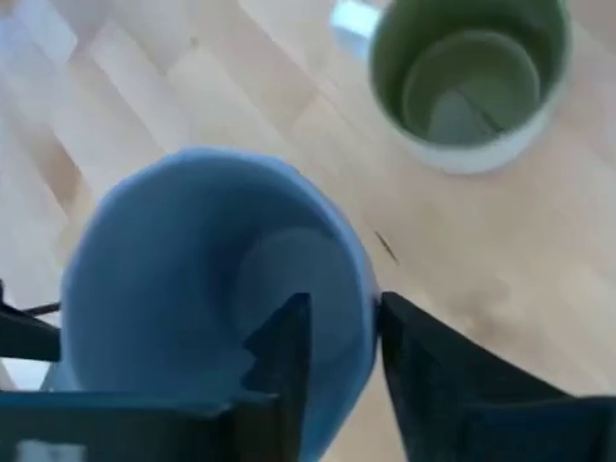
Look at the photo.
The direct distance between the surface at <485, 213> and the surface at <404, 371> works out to 9.4 inches.
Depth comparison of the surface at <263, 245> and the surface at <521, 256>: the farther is the surface at <521, 256>.
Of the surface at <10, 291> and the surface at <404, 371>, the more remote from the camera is the surface at <10, 291>.
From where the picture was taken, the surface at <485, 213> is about 11.6 inches away.
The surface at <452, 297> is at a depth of 12.0 inches.
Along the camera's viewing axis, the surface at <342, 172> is 13.2 inches out.
